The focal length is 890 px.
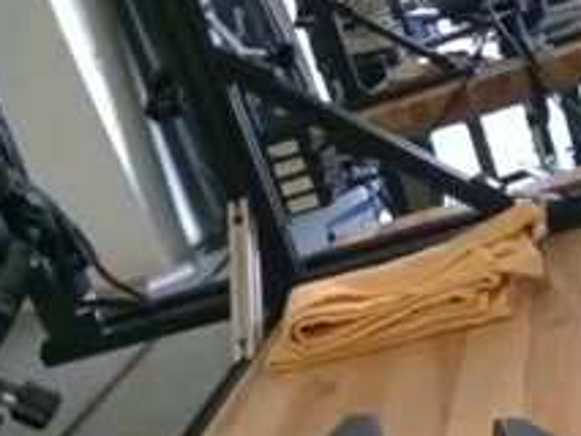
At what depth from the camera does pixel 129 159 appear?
188.68 inches

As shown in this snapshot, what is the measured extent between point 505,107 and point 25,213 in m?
1.139

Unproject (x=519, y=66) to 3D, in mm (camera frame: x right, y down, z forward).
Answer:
(445, -289, 1715)

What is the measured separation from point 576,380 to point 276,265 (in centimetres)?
36.9

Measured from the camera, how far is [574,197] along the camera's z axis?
0.737 meters

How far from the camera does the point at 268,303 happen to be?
80.8 centimetres

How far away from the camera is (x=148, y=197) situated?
4832 millimetres

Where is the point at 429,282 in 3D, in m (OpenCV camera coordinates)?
(0.104, 0.048, 0.655)

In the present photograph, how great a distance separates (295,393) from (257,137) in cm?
27.0

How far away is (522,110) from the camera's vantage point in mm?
1737

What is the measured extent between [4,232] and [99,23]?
14.194 feet

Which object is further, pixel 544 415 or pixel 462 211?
pixel 462 211

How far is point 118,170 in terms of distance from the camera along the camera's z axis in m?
4.745

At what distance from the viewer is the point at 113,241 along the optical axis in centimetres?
483.0

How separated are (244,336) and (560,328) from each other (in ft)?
0.941

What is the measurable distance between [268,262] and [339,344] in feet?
0.600

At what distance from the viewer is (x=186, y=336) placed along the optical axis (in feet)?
2.884

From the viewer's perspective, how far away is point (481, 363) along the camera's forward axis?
1.840 ft

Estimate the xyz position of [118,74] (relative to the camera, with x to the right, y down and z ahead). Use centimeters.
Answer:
(-89.7, -74.5, 493.1)
